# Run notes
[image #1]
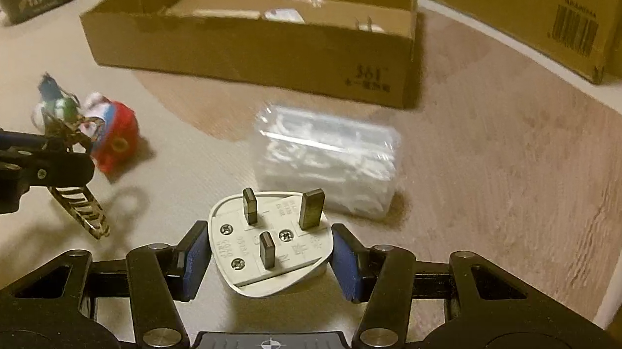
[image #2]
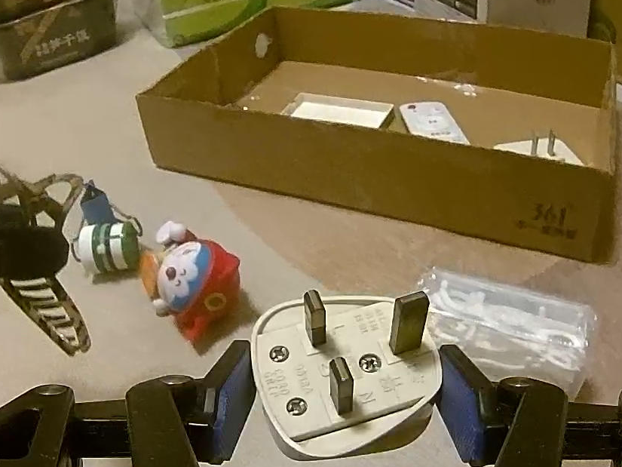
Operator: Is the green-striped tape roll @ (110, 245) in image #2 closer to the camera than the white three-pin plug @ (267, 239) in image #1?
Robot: No.
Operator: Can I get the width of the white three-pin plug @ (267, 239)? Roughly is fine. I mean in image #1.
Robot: 4 cm.
